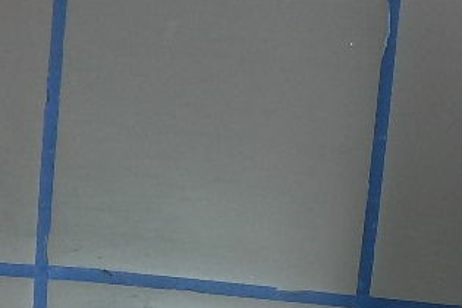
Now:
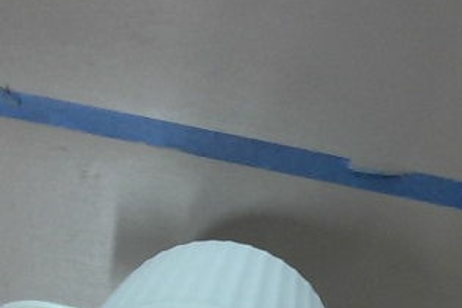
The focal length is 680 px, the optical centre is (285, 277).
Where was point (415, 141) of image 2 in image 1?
[307, 276]
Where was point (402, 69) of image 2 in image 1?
[296, 244]
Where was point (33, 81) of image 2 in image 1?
[117, 265]
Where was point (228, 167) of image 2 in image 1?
[218, 297]
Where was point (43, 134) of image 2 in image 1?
[123, 290]
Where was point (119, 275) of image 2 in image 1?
out of view
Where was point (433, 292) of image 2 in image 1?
out of view
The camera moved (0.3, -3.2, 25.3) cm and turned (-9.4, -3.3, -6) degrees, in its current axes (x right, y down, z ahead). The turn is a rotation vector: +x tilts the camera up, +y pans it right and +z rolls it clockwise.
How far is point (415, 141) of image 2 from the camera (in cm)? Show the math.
Match in image 1: (307, 276)
Lens distortion: small
With the camera's turn undone = (307, 276) rotated by (9.4, 3.3, 6) degrees = (353, 168)
Parallax in x = 353 - 415 = -62 px
Pixels from centre = 353 - 285 = 68 px
Depth = (focal length × move right - pixels from centre × move ahead) / parallax = (680 × 0.3 - 68 × 25.3) / (-62) = (204 - 1720.4) / (-62) = -1516.4 / (-62) = 24.5 cm
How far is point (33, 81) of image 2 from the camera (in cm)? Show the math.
Match in image 1: (117, 265)
Lens distortion: small
With the camera's turn undone = (117, 265) rotated by (9.4, 3.3, 6) degrees = (163, 137)
Parallax in x = 163 - 33 = 130 px
Pixels from centre = 163 - 285 = -122 px
Depth = (focal length × move right - pixels from centre × move ahead) / parallax = (680 × 0.3 - (-122) × 25.3) / 130 = (204 - (-3086.6)) / 130 = 3290.6 / 130 = 25.3 cm
